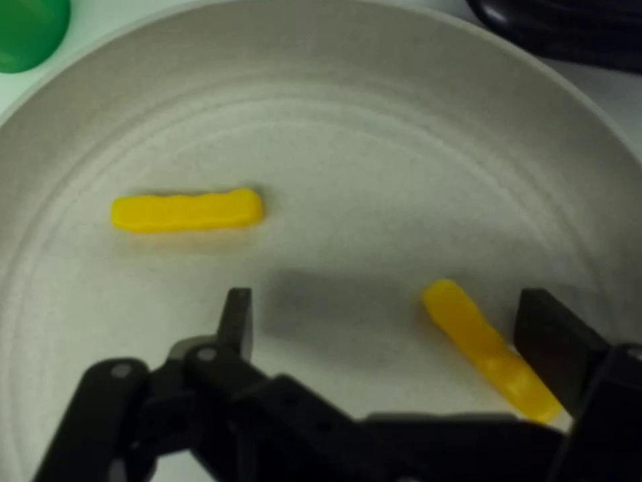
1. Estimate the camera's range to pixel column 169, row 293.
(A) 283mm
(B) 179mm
B
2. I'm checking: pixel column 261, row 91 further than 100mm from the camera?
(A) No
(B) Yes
B
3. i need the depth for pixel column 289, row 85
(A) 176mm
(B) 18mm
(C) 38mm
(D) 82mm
A
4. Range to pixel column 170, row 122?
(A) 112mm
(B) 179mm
B
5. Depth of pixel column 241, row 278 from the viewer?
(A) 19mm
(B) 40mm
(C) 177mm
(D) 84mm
C
